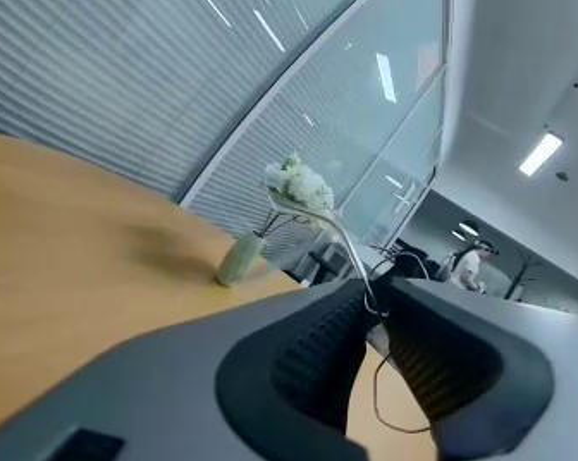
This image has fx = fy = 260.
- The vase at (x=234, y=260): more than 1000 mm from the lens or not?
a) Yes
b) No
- b
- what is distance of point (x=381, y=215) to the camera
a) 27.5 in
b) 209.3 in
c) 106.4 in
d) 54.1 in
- c
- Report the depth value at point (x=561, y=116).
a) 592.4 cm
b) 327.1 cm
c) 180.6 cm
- c
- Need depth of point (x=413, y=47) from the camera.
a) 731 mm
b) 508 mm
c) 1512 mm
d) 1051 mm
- d
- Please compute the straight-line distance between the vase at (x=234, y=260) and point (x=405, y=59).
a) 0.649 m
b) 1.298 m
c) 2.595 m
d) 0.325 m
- b
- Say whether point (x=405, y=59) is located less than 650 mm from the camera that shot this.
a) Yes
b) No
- b
